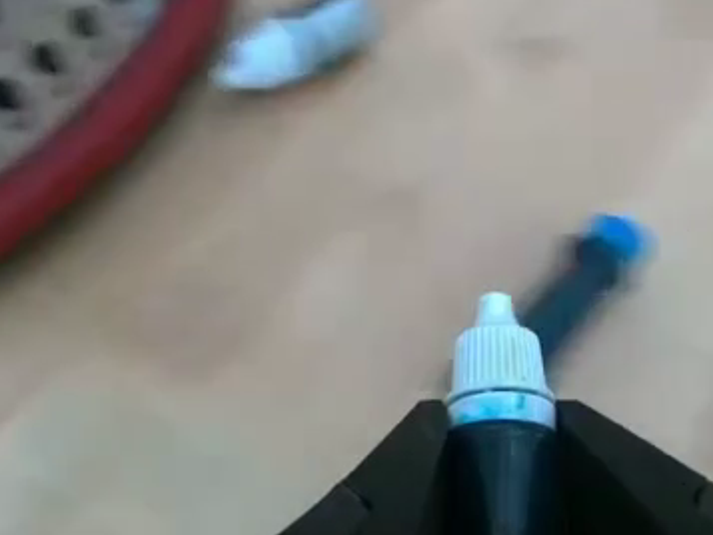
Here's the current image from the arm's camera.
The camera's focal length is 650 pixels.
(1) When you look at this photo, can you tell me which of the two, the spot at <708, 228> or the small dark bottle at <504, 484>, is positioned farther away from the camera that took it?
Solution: spot at <708, 228>
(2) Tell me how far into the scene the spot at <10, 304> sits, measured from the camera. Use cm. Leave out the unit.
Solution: 17.5
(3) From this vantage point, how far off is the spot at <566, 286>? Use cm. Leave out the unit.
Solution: 15.9
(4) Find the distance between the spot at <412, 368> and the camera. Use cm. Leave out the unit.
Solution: 16.4
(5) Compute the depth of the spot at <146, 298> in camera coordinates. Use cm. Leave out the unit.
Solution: 17.5
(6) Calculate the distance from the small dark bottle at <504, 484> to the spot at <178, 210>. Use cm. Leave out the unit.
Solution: 13.1
